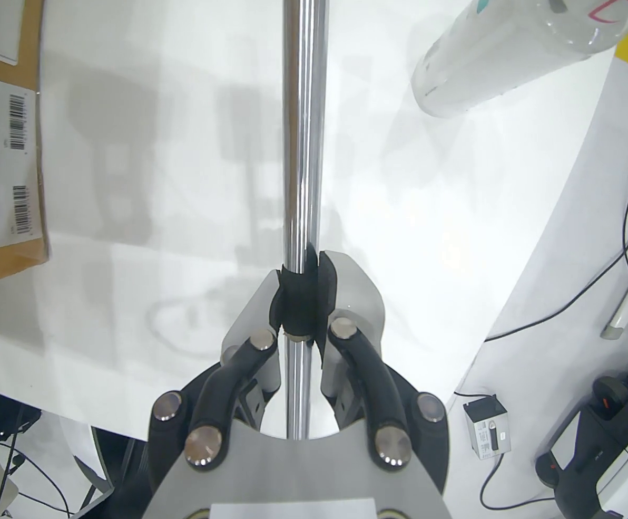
Distance, the white plastic-wrapped tube near 508,46 to the spot at pixel 515,160? Round it. Answer: Approximately 11 centimetres.
Between the small adapter near 487,435 and the white plastic-wrapped tube near 508,46, what's closest to the camera? Answer: The white plastic-wrapped tube.
Need depth of the spot at pixel 188,248 from the camera. Round it. Answer: Approximately 18 centimetres.
What's the depth to the long chrome rod near 302,138? Round it. Answer: Approximately 10 centimetres.
Estimate the distance from the camera to the spot at pixel 203,458. Round it. Answer: Approximately 5 centimetres.
Give me the range from the camera to the spot at pixel 558,515. Round it. Answer: Approximately 102 centimetres.
Please report the distance between the lens and the spot at pixel 109,496. Round it. Answer: Approximately 49 centimetres.
